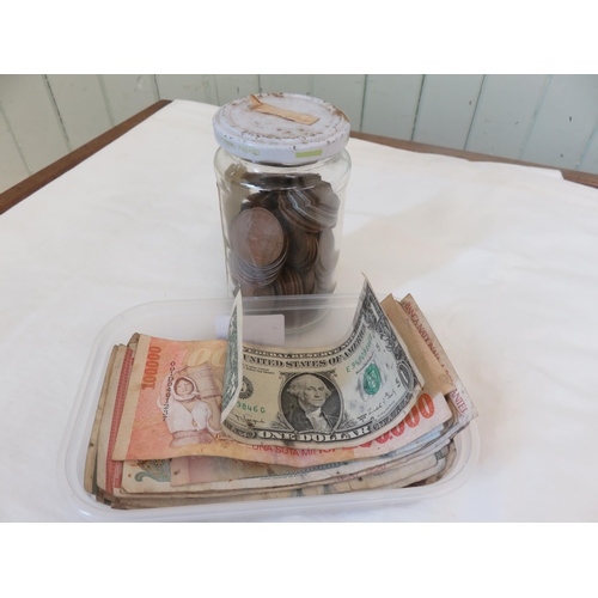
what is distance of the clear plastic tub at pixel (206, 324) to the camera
14.6 in.
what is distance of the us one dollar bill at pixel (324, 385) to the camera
13.3 in.
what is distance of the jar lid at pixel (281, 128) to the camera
12.1 in.
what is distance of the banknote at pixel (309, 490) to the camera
11.7 in.
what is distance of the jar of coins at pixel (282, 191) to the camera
12.8 in.
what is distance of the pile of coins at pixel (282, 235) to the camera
12.8 in.
